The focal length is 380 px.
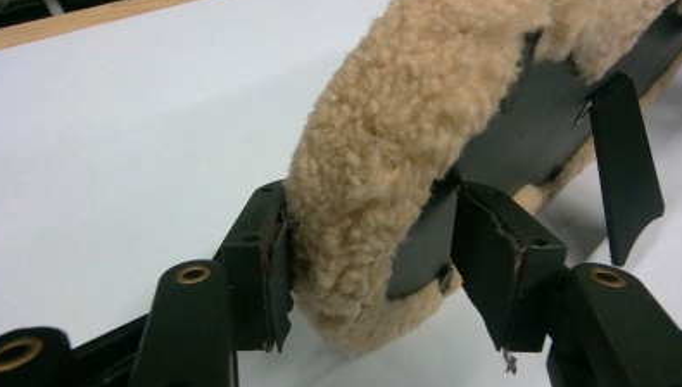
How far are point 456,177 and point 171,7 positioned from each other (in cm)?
33.8

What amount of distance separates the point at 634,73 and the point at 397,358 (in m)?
0.170

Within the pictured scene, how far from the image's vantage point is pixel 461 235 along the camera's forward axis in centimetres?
9.5

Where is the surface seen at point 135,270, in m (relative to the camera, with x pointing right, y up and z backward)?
(-0.092, -0.035, -0.167)

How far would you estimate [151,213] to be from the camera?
18.8 cm

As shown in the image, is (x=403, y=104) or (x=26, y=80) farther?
(x=26, y=80)

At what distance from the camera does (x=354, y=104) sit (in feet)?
0.255

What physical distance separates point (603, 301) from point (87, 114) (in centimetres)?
27.5

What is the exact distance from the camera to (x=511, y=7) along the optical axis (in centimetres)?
7.4

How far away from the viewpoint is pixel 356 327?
105 mm

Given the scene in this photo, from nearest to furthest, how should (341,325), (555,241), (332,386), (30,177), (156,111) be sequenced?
(555,241) < (341,325) < (332,386) < (30,177) < (156,111)

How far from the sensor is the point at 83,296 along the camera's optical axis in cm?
15.8

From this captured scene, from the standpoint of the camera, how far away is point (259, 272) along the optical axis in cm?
7.4

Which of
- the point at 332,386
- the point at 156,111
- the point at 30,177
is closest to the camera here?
the point at 332,386

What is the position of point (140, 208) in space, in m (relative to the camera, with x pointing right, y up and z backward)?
(-0.102, -0.008, -0.190)

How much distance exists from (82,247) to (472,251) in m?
0.174

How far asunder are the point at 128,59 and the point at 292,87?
12.6 centimetres

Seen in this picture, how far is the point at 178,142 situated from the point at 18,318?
11.4 centimetres

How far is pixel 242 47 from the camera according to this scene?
0.966 ft

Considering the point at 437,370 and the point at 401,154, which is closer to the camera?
the point at 401,154

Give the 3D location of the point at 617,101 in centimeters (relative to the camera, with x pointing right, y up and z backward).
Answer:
(11.0, 3.7, -14.8)

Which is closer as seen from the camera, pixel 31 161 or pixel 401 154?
pixel 401 154

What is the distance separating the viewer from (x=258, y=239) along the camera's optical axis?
0.249 ft
